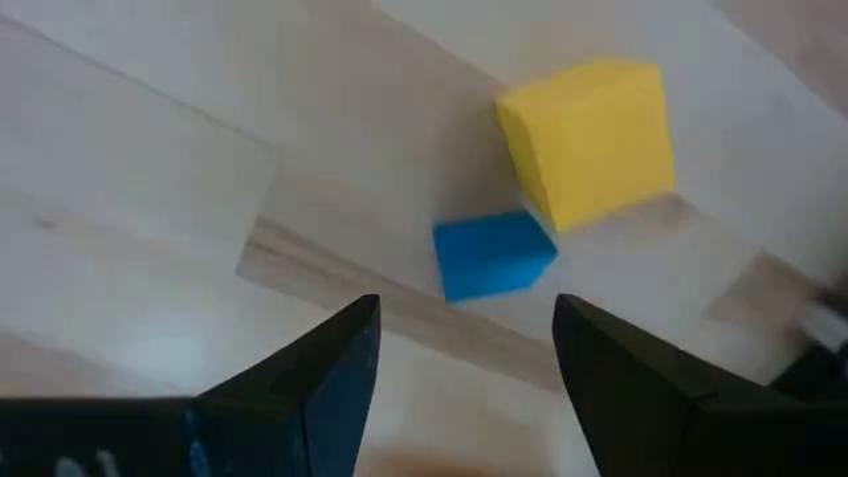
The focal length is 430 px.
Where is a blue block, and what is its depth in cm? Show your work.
Pixel: (496, 251)
Endpoints: (439, 264), (552, 244)
Size in pixels = sqrt((552 - 439)^2 + (264 - 244)^2) = 115 px
Physical size ≈ 3.6 cm
Distance = focal length * physical size / size in pixels = 430 * 3.6 / 115 = 13.5 cm
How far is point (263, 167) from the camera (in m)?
0.124
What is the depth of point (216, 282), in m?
0.140
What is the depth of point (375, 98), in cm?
11.9
